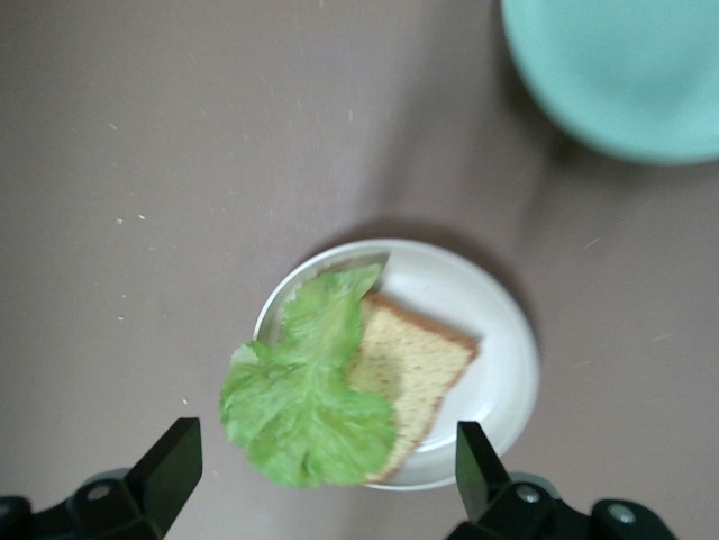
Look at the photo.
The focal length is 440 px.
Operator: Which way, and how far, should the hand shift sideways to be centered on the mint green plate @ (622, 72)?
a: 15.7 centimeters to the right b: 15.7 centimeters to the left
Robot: a: 15.7 centimeters to the right
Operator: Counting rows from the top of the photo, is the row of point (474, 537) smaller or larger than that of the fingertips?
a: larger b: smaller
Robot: a: larger
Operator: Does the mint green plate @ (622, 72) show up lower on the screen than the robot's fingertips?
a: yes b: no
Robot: b: no
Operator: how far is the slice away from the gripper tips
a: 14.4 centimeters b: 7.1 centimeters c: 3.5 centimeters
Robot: a: 14.4 centimeters
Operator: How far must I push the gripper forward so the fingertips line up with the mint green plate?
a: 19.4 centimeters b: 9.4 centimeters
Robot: b: 9.4 centimeters
